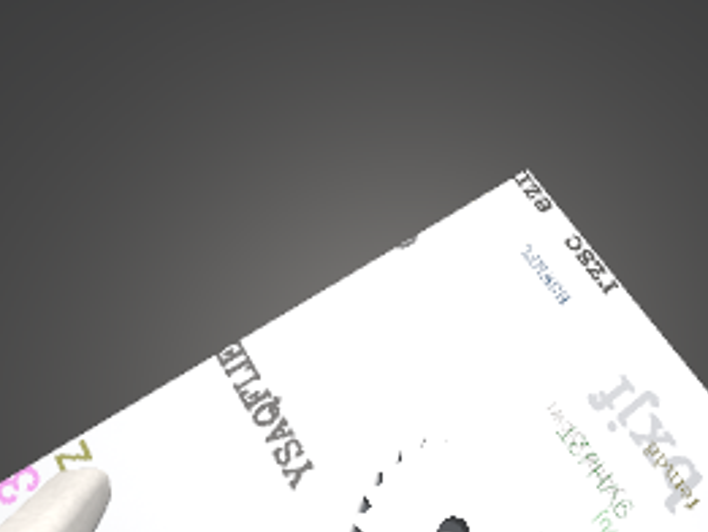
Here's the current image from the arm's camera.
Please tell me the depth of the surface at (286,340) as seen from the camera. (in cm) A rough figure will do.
It's roughly 21 centimeters from the lens.
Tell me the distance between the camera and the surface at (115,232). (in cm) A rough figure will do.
About 24 centimeters from the camera.
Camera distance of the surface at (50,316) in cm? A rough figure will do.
23 centimeters from the camera.
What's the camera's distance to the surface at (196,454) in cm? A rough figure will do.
Its depth is about 20 centimeters.
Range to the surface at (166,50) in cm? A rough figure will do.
26 centimeters or so.
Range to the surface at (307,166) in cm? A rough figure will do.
The depth is 24 centimeters.
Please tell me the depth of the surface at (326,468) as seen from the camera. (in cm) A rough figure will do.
The camera is 20 centimeters from the surface at (326,468).
